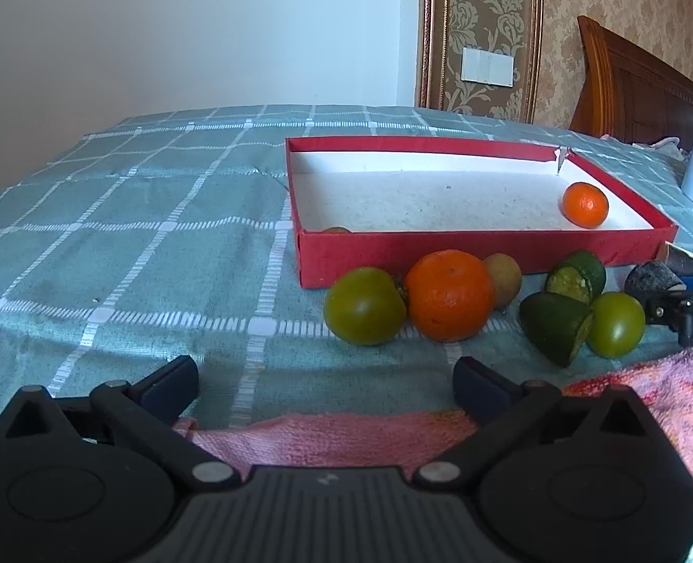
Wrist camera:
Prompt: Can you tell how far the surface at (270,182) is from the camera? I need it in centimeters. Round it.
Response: 33

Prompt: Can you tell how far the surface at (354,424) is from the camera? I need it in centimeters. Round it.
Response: 12

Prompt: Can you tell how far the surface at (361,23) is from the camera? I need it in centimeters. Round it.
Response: 79

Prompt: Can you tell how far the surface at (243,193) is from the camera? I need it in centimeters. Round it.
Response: 31

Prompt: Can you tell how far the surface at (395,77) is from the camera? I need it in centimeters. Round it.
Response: 89

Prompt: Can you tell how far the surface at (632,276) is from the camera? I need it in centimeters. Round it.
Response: 20

